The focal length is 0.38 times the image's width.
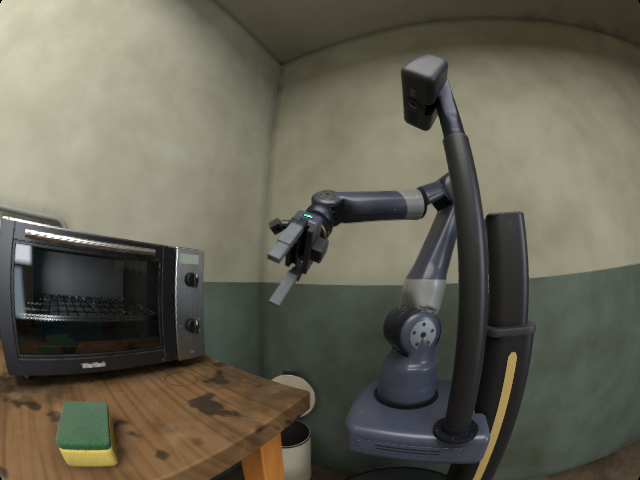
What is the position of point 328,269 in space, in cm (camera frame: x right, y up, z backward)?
(3.8, -13.2, -106.6)

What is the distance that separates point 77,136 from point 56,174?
0.458ft

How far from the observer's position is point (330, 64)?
4.078 feet

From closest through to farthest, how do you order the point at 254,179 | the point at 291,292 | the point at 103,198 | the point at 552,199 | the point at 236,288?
the point at 103,198 → the point at 552,199 → the point at 236,288 → the point at 291,292 → the point at 254,179

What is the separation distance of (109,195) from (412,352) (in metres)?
0.958

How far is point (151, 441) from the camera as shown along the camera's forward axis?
0.519 ft

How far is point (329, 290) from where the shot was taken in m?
1.050

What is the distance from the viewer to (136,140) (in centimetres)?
62.6

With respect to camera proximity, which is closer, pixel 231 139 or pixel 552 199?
pixel 552 199

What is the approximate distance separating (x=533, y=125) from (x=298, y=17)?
1.431 meters

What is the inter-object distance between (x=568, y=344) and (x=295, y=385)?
4.106 feet

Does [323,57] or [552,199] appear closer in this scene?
[552,199]

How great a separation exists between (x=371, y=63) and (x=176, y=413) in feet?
5.319

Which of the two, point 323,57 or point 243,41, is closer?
point 243,41

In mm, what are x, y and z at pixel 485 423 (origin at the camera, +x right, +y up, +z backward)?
(318, -352, -285)

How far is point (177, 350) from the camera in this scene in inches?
15.72

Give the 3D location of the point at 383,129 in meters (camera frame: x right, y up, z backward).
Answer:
(0.301, 0.524, -1.030)

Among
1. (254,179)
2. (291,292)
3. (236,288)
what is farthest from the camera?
(254,179)

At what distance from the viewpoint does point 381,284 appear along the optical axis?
3.110 ft

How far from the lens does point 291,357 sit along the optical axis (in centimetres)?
109.0

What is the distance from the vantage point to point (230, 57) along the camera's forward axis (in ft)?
3.312

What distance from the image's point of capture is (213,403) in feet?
0.944

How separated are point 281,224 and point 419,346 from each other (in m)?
0.392
